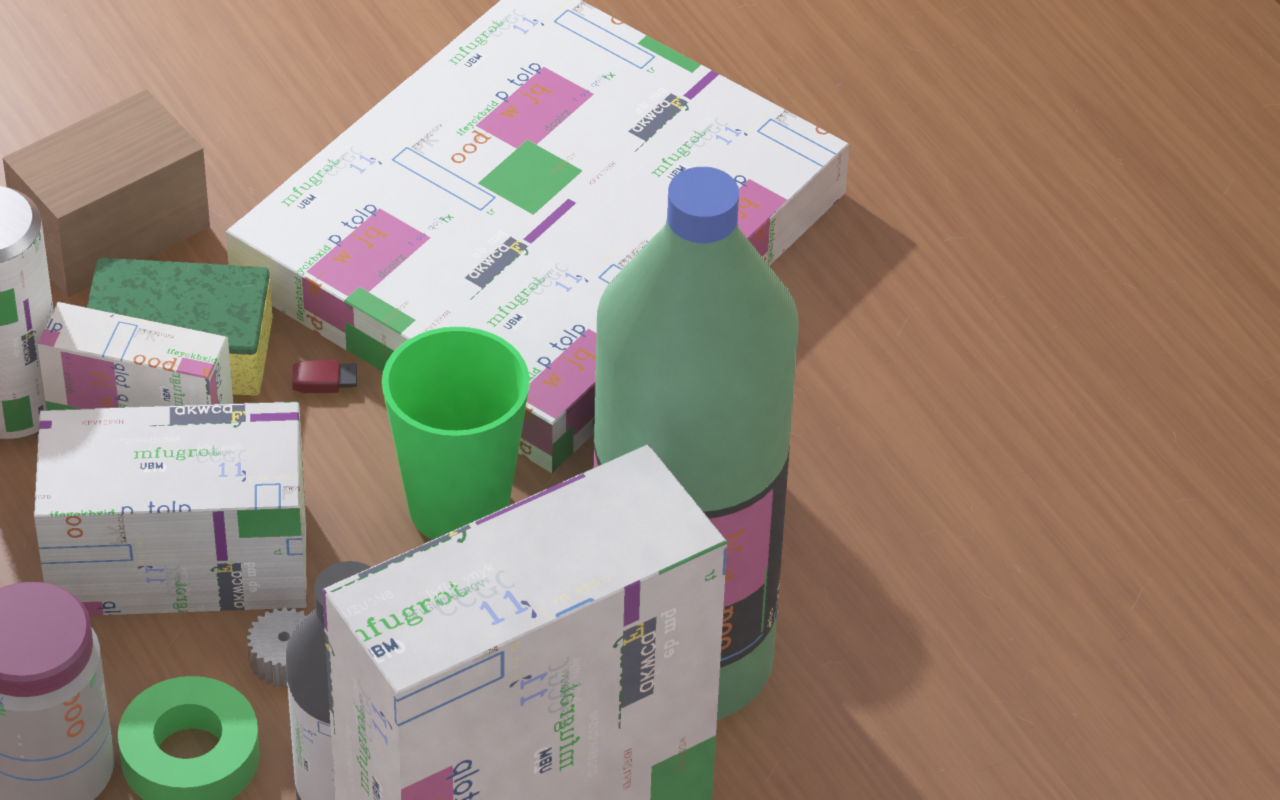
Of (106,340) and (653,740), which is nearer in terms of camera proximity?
(653,740)

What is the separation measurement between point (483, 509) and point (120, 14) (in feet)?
1.426

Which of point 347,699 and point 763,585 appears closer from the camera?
point 347,699

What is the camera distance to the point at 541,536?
1640 mm

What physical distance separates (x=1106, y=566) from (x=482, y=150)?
0.398 meters

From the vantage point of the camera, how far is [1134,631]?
188.3cm

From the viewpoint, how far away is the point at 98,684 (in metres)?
1.754

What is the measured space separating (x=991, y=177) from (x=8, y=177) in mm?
520

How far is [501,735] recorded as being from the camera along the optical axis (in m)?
1.646

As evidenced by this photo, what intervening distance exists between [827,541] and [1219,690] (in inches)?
8.06

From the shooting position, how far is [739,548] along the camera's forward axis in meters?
1.753

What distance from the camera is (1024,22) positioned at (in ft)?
7.128

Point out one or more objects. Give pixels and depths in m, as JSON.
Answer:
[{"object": "box", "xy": [173, 507], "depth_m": 1.824}]

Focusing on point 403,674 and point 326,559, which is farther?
point 326,559

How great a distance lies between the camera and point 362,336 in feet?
6.485

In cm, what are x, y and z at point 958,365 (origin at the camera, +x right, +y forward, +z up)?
(16.3, 199.8, 1.8)

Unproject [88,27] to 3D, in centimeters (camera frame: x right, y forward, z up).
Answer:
(-30.4, 215.4, 20.6)

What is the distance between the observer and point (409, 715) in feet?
5.246
